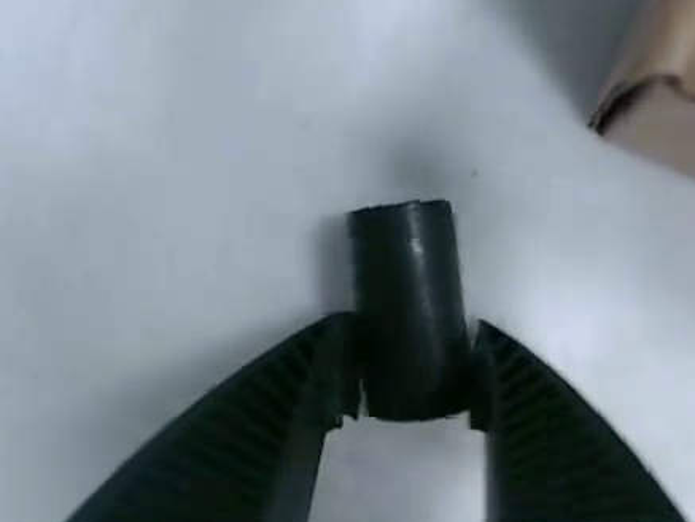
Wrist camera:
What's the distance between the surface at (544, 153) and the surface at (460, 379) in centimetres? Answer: 4.8 centimetres
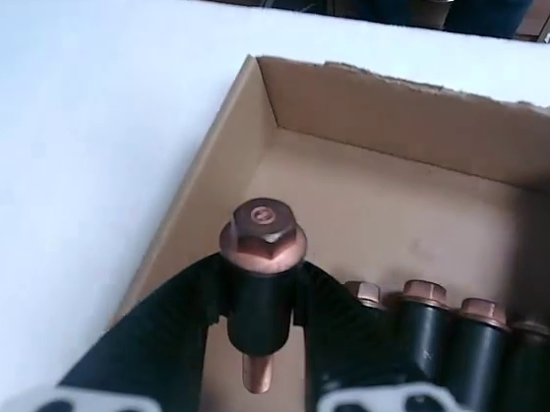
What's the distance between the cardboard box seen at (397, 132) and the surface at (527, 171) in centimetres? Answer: 5.7 centimetres
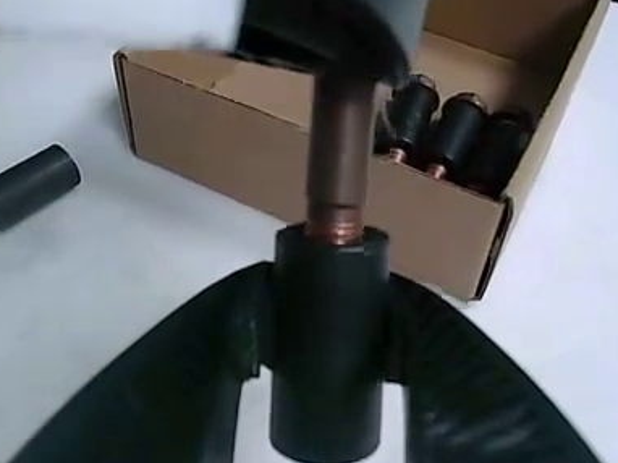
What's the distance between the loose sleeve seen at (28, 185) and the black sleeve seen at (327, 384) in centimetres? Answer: 18.7 centimetres
